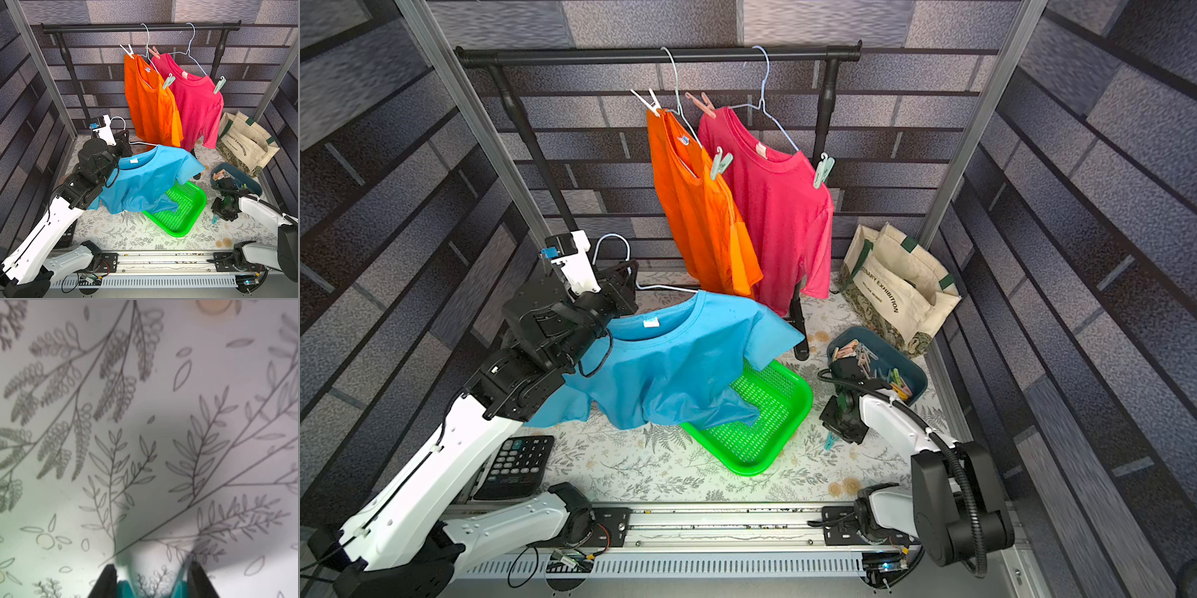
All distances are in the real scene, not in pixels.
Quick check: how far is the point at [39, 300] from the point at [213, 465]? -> 7 cm
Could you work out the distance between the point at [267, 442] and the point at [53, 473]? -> 8 cm
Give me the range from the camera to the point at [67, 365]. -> 7 cm
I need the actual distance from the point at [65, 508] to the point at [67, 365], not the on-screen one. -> 5 cm
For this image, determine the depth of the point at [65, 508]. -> 9 cm
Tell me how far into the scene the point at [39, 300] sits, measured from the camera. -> 7 cm
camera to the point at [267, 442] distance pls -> 8 cm
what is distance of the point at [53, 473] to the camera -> 9 cm
